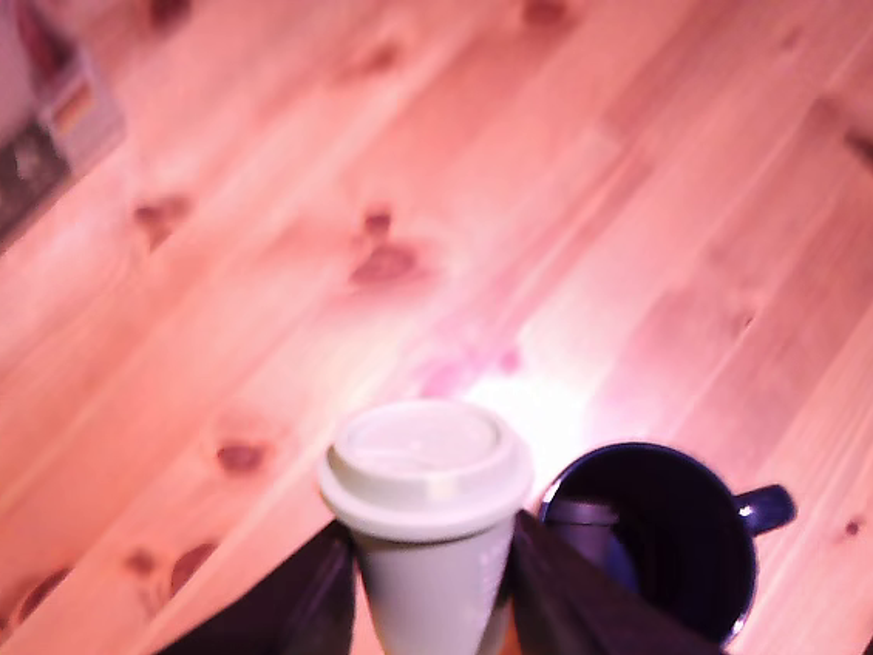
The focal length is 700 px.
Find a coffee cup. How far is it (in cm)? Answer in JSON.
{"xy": [425, 478], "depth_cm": 10.1}
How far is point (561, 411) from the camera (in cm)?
36.8
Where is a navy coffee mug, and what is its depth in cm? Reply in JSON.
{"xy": [680, 549], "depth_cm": 30.4}
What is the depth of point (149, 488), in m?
0.35
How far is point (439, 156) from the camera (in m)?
0.41
